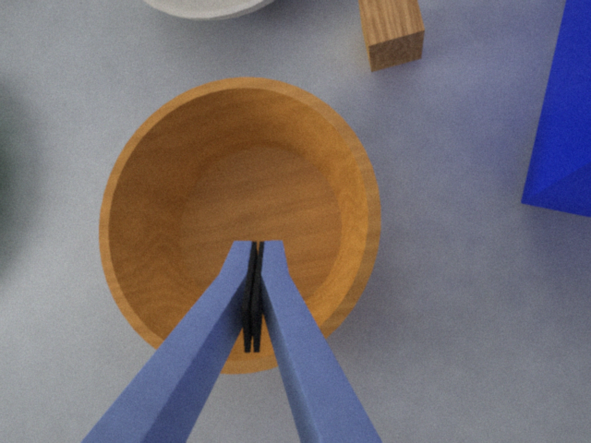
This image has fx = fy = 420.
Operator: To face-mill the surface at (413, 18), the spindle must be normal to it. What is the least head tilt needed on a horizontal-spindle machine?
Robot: roughly 90°
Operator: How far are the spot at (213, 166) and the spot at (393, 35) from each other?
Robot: roughly 10 cm
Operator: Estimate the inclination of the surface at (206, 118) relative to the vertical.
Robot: roughly 20°
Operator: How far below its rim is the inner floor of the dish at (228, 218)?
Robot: roughly 3 cm
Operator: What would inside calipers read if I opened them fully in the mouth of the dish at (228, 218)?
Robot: roughly 11 cm
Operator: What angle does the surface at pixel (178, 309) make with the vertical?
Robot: roughly 22°
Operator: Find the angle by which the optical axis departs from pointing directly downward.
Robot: roughly 15°
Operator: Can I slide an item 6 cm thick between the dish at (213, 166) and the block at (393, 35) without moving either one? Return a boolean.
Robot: false
